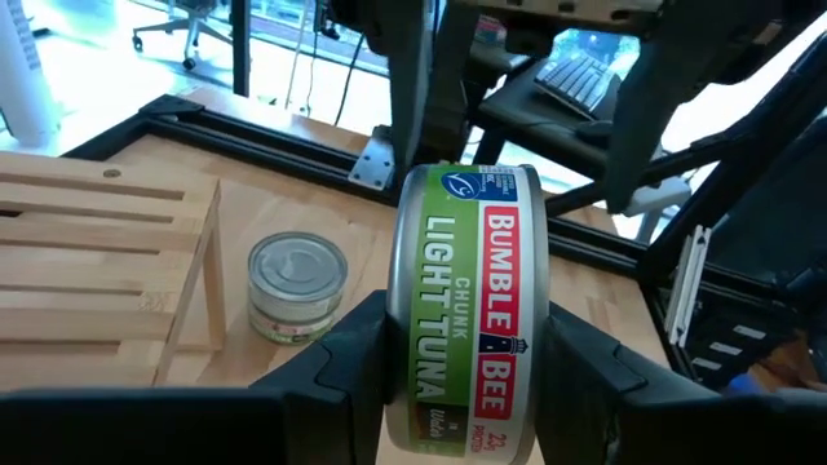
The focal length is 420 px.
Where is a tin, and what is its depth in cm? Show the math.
Pixel: (469, 260)
Opposite edges: (386, 307), (544, 316)
Span in pixels = √((544 − 386)² + (316 − 307)²) = 158 px
True span ≈ 3.3 cm
Depth = focal length × true span ÷ span in pixels = 420 × 3.3 ÷ 158 = 8.8 cm
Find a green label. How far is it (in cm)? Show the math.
Pixel: (443, 304)
Opposite edges: (411, 308), (474, 311)
Span in pixels = √((474 − 411)² + (311 − 308)²) = 63 px
True span ≈ 1.3 cm
Depth = focal length × true span ÷ span in pixels = 420 × 1.3 ÷ 63 = 8.7 cm
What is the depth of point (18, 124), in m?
1.623
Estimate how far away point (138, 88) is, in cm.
222.6
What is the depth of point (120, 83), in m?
2.221
